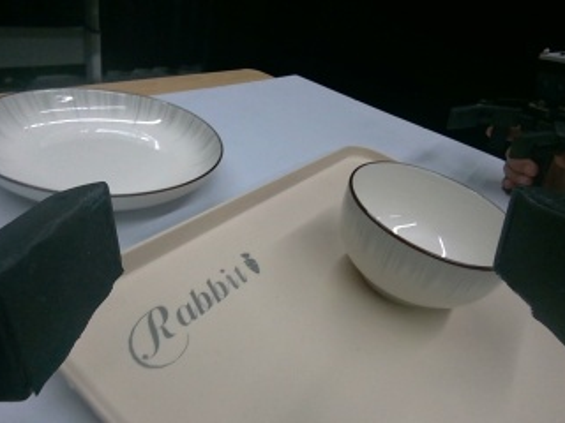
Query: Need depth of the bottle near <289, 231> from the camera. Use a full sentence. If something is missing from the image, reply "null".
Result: null
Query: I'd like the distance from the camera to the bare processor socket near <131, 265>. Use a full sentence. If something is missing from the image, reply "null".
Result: null
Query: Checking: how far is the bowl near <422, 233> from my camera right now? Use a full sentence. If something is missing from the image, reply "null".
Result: From the viewpoint of this photo, the bowl near <422, 233> is 28.5cm away.
